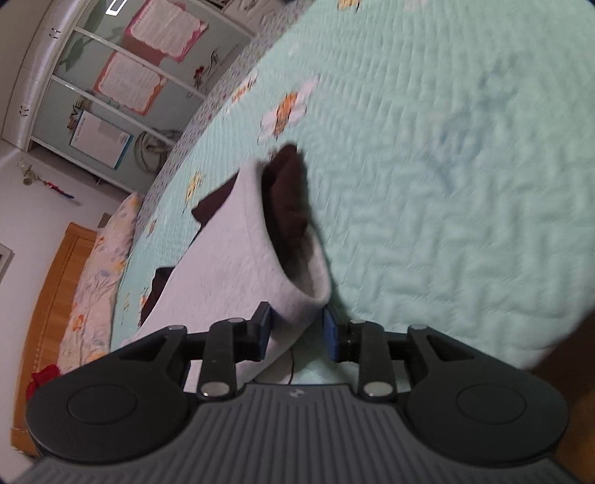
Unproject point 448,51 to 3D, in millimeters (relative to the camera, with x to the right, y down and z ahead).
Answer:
(138, -173, 179)

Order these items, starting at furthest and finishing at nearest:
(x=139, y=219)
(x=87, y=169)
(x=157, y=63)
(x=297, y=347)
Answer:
1. (x=87, y=169)
2. (x=157, y=63)
3. (x=139, y=219)
4. (x=297, y=347)

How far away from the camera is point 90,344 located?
35.29 inches

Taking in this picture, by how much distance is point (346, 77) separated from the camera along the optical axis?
29.8cm

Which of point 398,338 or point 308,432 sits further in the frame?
point 398,338

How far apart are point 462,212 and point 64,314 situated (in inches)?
76.80

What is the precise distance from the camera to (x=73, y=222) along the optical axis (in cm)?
169.8

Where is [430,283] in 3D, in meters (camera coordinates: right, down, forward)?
(0.071, 0.022, 0.136)

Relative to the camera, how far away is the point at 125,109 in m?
1.944

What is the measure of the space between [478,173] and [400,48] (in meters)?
0.203

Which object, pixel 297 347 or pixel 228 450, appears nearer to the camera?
pixel 228 450

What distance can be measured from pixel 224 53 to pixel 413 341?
253.7 cm

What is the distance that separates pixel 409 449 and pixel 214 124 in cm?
91.0

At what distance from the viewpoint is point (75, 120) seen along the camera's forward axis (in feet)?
5.888

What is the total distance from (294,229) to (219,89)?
1.261 m

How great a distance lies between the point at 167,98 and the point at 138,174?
82.4cm

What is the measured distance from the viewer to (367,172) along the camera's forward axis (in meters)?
0.208

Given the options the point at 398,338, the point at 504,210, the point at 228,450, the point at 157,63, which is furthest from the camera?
the point at 157,63

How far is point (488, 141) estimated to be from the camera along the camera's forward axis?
5.14 inches

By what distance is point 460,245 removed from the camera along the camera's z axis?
5.10 inches

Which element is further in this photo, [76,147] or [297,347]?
[76,147]

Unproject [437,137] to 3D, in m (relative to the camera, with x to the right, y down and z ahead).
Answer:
(0.096, -0.072, 0.164)

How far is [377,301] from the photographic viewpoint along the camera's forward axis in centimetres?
15.9
